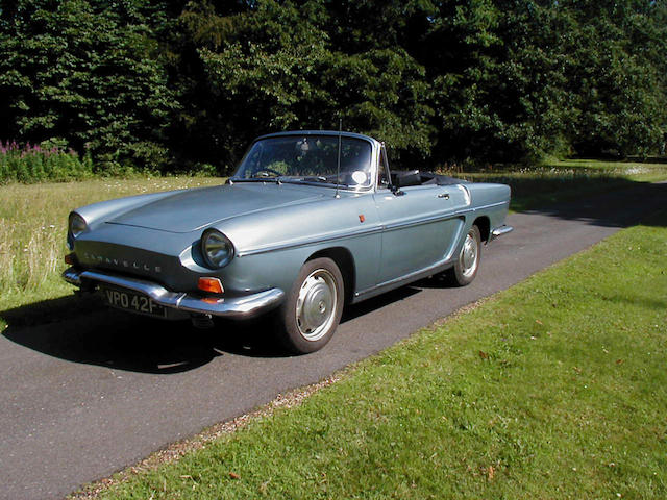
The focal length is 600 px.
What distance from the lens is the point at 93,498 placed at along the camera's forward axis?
2553 millimetres

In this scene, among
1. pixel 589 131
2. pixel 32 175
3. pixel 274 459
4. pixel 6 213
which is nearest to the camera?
pixel 274 459

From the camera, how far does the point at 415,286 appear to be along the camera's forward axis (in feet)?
21.6

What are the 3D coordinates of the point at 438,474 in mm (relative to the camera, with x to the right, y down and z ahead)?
(489, 1050, 2785)

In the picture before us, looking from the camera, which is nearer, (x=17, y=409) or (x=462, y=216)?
(x=17, y=409)

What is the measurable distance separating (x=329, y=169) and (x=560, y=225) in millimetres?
7889

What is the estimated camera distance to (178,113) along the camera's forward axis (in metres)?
24.8

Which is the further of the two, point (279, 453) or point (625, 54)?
point (625, 54)

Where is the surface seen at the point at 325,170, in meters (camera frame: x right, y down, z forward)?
(-0.07, -0.69, 5.19)

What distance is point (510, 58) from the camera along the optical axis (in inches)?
1107

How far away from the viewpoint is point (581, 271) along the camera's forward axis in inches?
284

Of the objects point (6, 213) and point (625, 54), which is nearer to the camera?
point (6, 213)

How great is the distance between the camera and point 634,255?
27.4ft

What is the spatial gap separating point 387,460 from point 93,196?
10.2 metres

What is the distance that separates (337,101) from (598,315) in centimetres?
2012

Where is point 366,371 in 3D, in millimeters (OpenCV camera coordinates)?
(220, 814, 3998)

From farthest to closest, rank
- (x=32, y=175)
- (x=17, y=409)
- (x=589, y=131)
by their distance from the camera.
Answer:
1. (x=589, y=131)
2. (x=32, y=175)
3. (x=17, y=409)

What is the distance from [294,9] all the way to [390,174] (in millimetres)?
20457

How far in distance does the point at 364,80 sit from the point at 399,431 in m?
21.7

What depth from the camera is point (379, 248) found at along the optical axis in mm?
4895

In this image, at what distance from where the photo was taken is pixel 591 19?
33500 millimetres

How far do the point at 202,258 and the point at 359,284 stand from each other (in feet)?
4.70

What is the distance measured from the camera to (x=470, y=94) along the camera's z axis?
90.1ft
